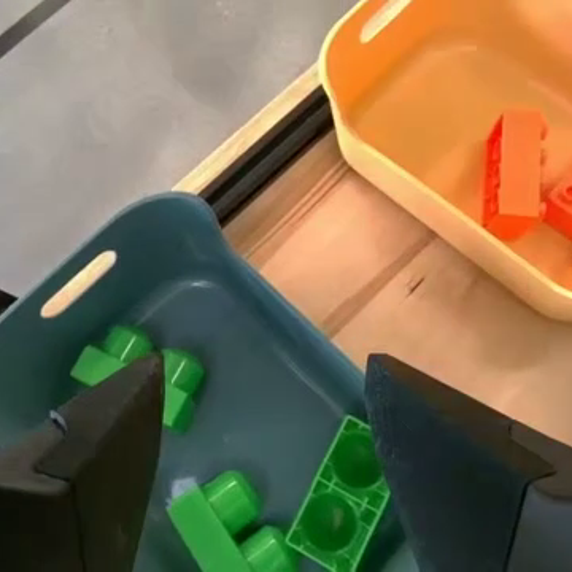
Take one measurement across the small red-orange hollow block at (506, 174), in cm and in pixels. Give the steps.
Real size ≈ 2.8 cm
Opposite edges: (486, 173), (541, 176)
Apparent size = √((541 − 486)² + (176 − 173)²) = 55 px
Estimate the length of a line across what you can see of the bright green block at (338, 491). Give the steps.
Real size ≈ 3.3 cm
Opposite edges: (313, 480), (382, 513)
Apparent size = √((382 − 313)² + (513 − 480)²) = 76 px
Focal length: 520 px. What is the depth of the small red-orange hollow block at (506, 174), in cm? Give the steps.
Distance = focal length × real size / apparent size = 520 × 2.8 / 55 = 26.5 cm
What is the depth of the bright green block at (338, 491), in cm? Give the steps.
Distance = focal length × real size / apparent size = 520 × 3.3 / 76 = 22.6 cm
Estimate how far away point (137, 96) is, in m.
1.39
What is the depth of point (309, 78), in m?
0.33
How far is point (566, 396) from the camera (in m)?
0.27
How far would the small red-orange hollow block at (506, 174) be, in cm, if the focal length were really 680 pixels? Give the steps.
Distance = focal length × real size / apparent size = 680 × 2.8 / 55 = 34.6 cm
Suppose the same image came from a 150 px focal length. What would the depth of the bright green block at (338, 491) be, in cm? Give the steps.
Distance = focal length × real size / apparent size = 150 × 3.3 / 76 = 6.5 cm
